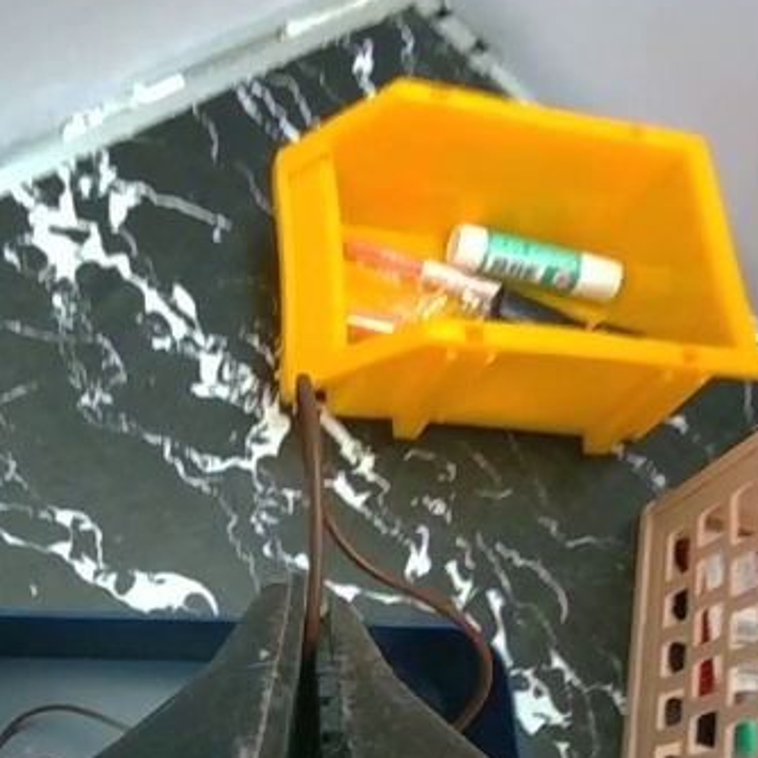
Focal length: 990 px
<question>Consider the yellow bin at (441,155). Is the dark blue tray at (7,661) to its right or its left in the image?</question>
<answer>left</answer>
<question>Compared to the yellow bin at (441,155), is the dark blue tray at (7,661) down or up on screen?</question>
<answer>down</answer>
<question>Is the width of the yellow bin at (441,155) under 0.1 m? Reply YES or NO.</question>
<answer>NO</answer>
